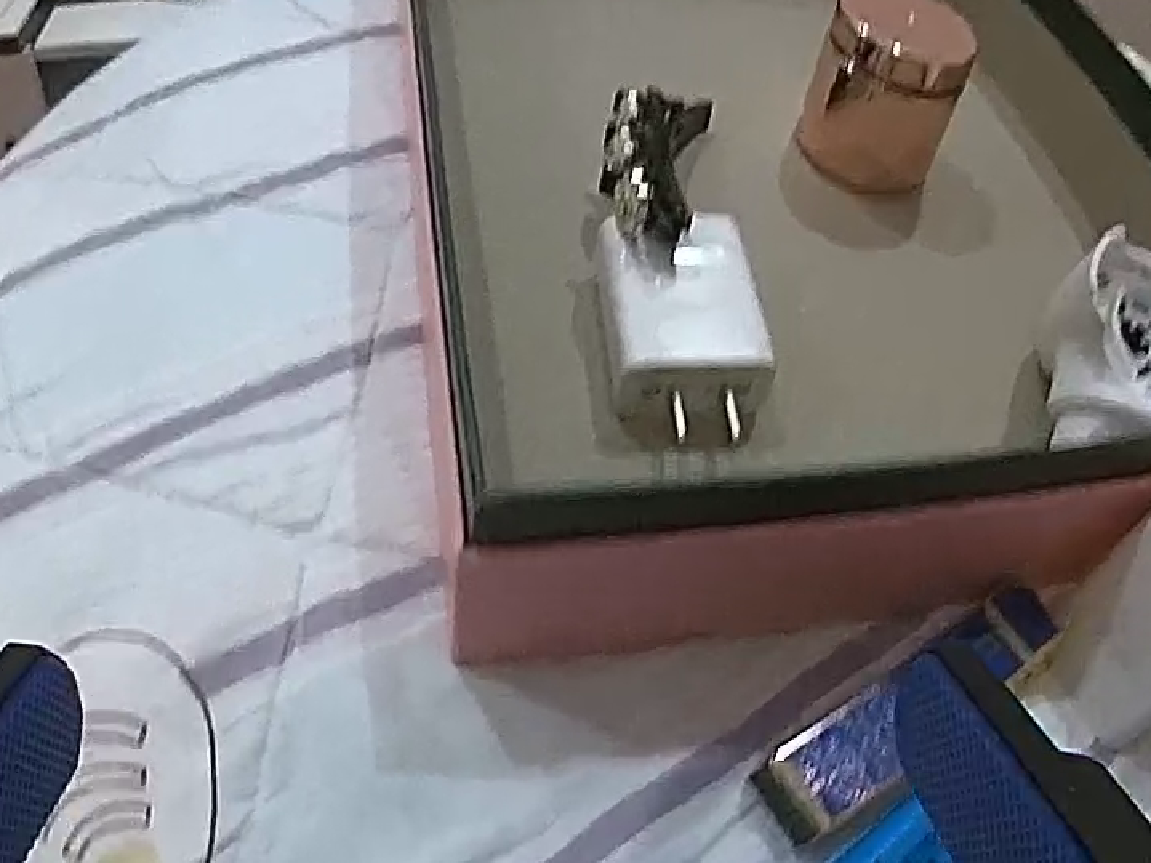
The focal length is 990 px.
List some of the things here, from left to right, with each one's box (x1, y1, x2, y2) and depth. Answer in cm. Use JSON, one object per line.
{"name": "white power adapter", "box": [594, 213, 775, 447], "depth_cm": 22.5}
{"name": "black metal clip", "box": [597, 86, 712, 253], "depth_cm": 27.3}

